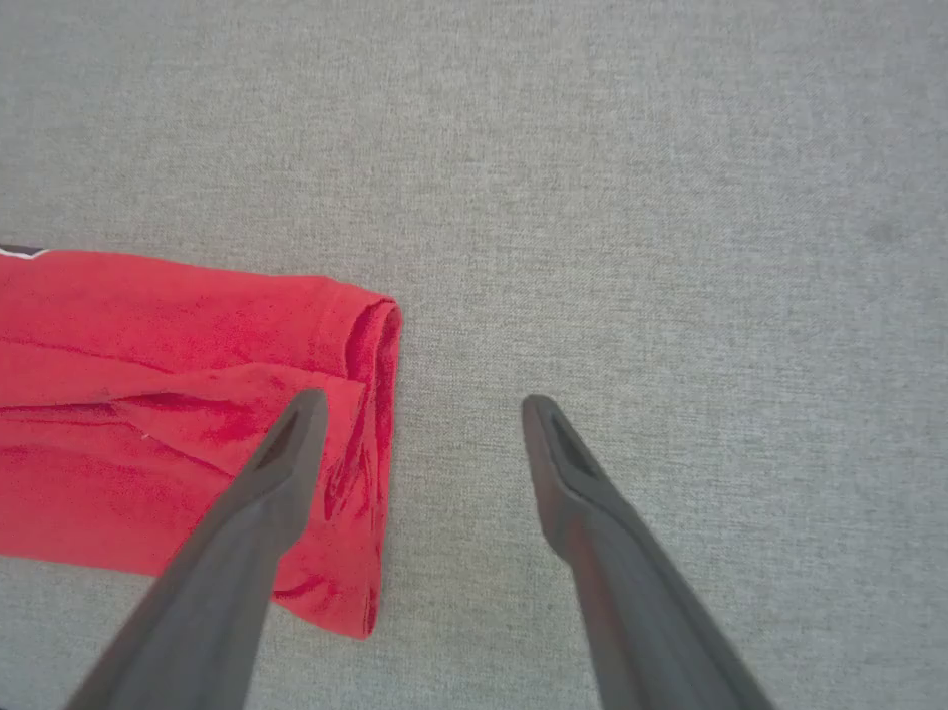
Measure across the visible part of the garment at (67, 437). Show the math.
Physical size ≈ 12.2 cm
Opposite edges: (53, 561), (89, 253)
Size in pixels = sqrt((89 - 53)^2 + (561 - 253)^2) = 310 px
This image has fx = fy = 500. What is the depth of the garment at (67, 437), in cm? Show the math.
Distance = focal length * physical size / size in pixels = 500 * 12.2 / 310 = 19.7 cm
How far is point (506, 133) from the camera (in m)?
0.190
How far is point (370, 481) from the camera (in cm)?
16.7
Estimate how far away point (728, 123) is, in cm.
17.9
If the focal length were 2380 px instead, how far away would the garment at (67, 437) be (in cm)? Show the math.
Distance = focal length * physical size / size in pixels = 2380 * 12.2 / 310 = 93.7 cm
